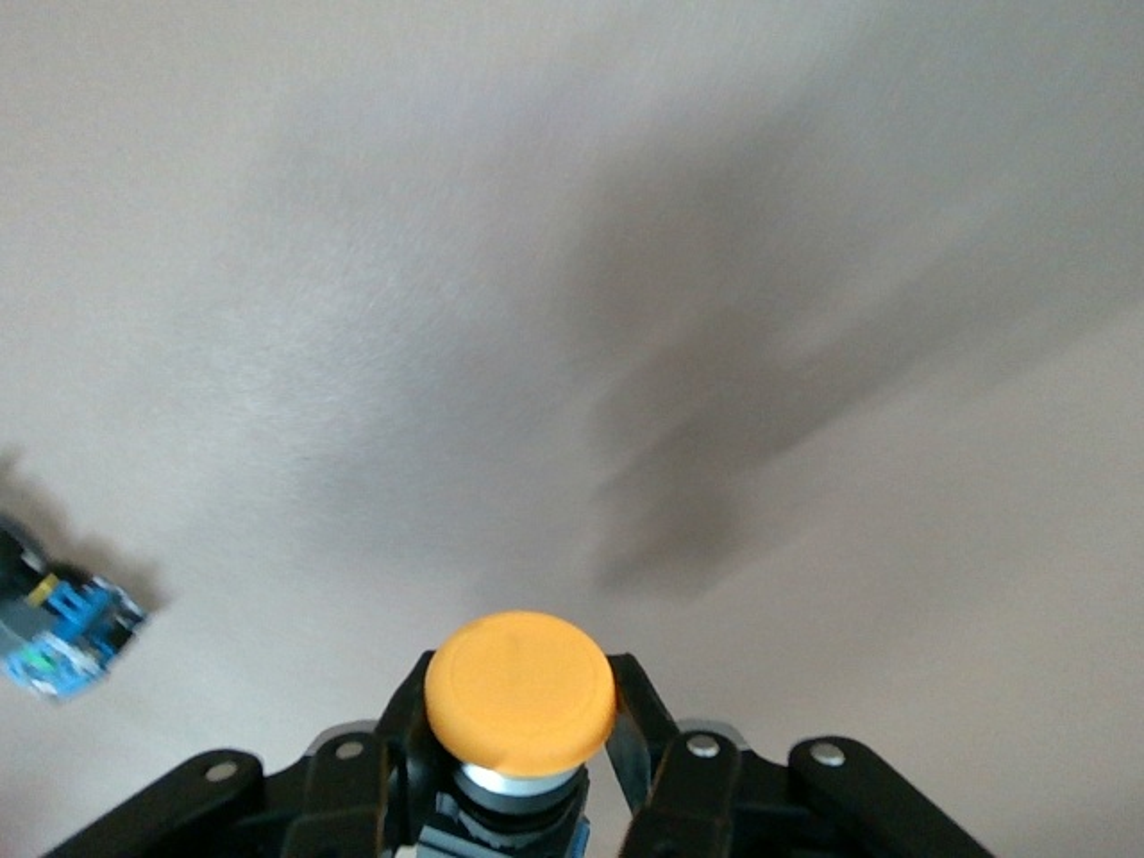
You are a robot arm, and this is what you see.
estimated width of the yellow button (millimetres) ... 37
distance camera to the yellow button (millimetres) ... 138
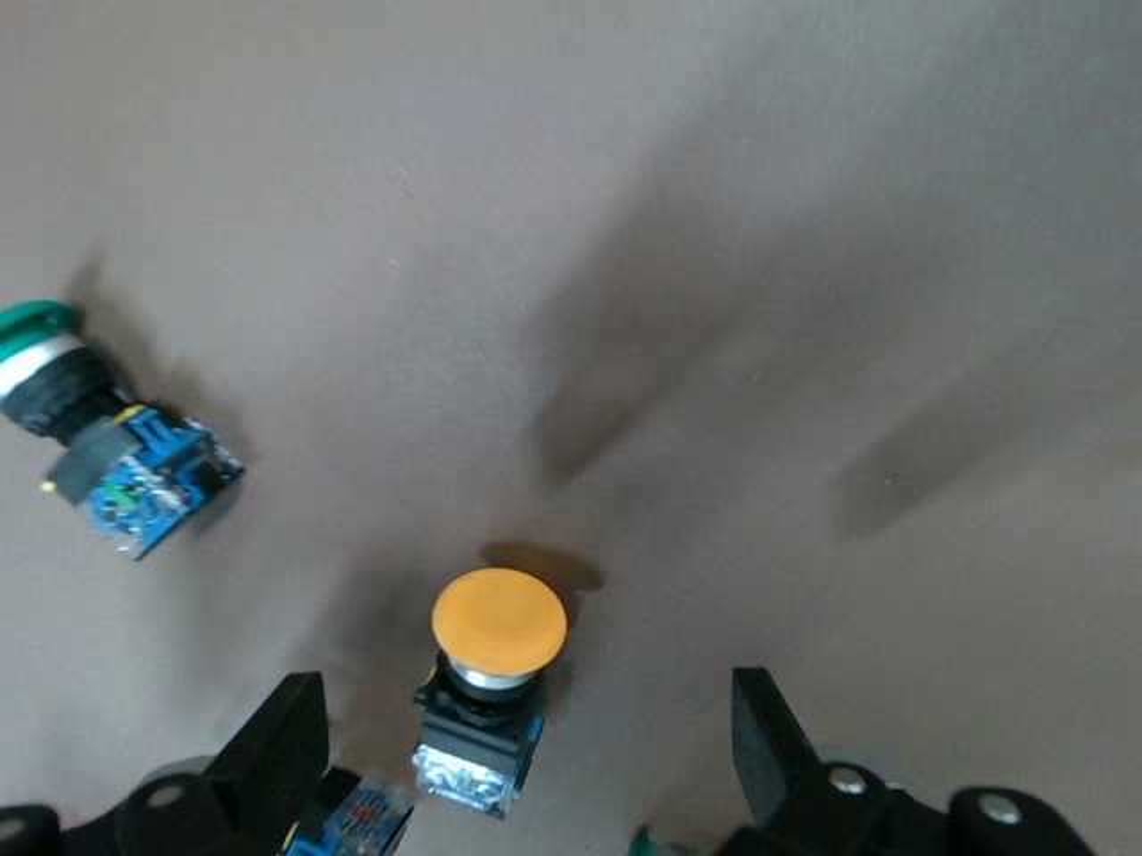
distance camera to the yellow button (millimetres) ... 198
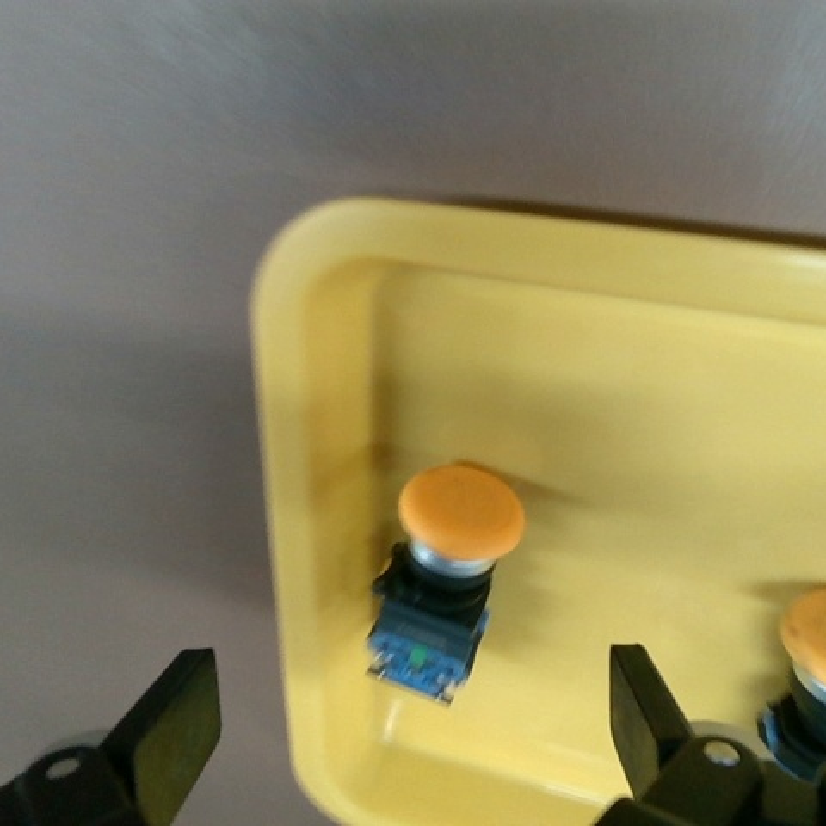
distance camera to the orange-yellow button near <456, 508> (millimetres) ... 211
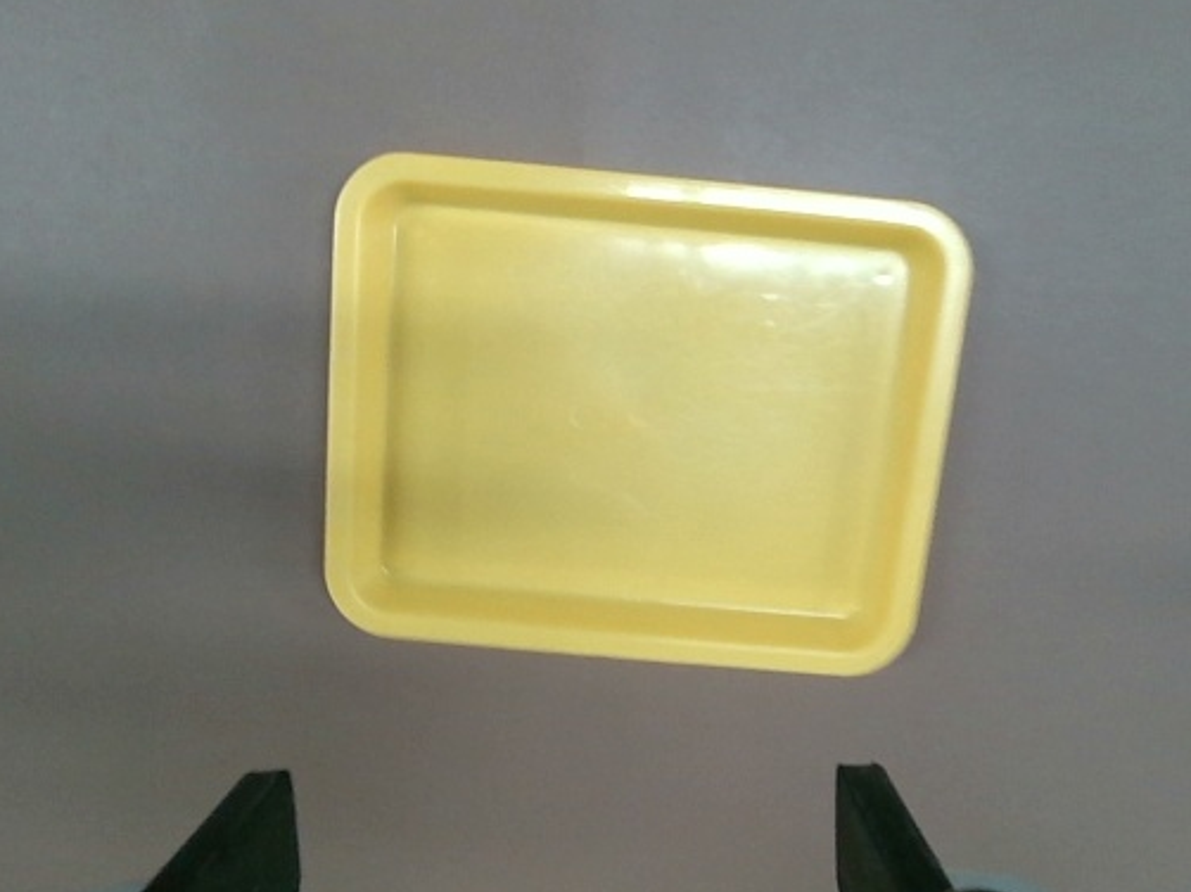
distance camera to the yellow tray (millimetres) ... 524
